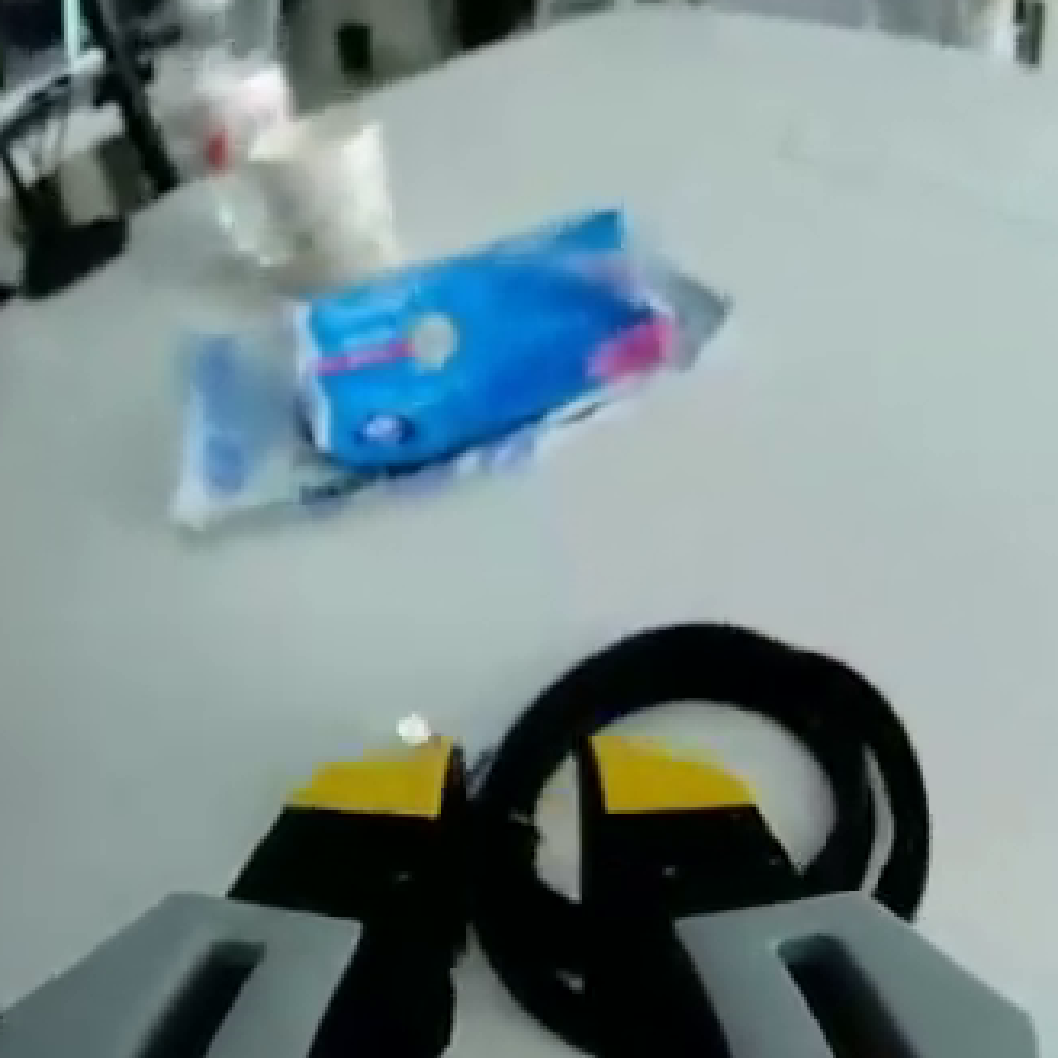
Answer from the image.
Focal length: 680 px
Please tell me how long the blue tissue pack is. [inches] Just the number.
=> 5.2
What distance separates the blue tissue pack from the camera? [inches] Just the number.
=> 9.5
